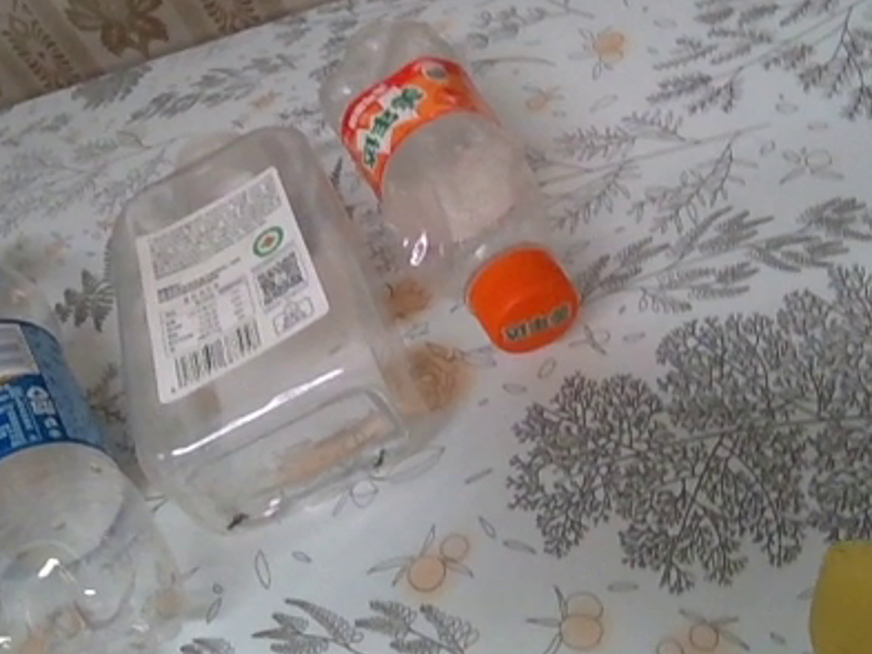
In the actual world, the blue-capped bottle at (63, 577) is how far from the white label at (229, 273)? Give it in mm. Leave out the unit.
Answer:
108
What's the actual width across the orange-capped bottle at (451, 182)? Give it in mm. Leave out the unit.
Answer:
51
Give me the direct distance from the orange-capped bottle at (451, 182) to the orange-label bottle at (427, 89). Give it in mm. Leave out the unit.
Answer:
46
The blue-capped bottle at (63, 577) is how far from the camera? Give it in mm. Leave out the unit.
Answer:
238
